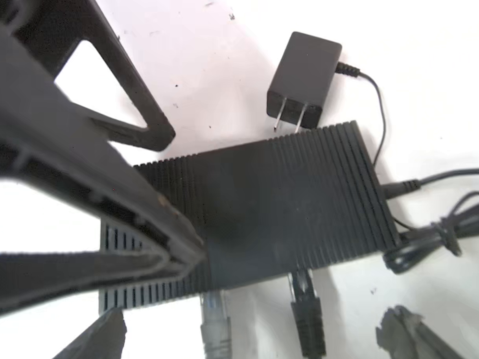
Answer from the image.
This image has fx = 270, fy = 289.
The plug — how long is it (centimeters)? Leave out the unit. 5.8
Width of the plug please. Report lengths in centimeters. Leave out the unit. 3.4
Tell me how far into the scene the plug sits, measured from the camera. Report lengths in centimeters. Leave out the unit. 15.9
